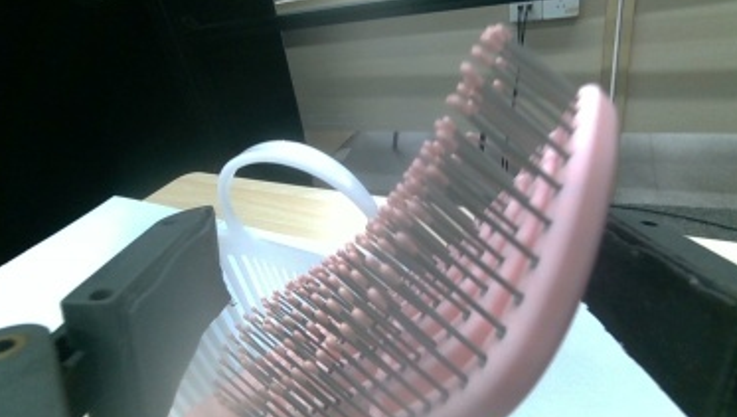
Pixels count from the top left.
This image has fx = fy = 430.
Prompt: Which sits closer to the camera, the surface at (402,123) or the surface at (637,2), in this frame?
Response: The surface at (637,2).

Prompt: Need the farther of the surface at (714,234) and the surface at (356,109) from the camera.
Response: The surface at (356,109).

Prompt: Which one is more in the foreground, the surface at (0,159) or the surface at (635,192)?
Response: The surface at (0,159).

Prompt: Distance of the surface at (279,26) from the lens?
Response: 113.4 cm.

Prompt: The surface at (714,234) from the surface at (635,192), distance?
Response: 24.3 cm.

